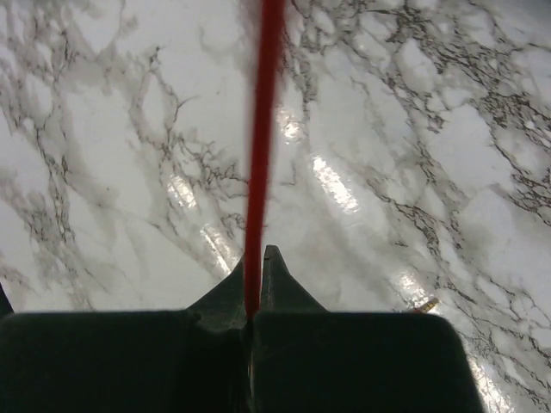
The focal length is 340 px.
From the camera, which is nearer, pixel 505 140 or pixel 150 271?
pixel 505 140

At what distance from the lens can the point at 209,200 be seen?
0.829ft

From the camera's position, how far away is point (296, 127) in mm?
246

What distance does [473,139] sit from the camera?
223 mm

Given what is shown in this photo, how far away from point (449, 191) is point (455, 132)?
41mm

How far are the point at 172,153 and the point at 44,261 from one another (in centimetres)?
14.0

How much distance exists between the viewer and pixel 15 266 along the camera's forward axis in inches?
10.97

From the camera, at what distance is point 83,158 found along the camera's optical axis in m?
0.28

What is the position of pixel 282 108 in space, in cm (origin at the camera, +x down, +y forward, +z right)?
(-7.3, 24.9, 0.4)

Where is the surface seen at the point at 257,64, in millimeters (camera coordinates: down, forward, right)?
(-109, 255, -15)

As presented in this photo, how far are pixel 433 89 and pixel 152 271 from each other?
242 millimetres

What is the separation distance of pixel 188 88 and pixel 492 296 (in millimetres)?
261

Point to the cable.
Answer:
(263,129)

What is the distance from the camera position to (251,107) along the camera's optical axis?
0.25 metres

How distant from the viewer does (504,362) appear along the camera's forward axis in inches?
8.25

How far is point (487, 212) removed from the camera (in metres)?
0.22

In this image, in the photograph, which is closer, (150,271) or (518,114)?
(518,114)
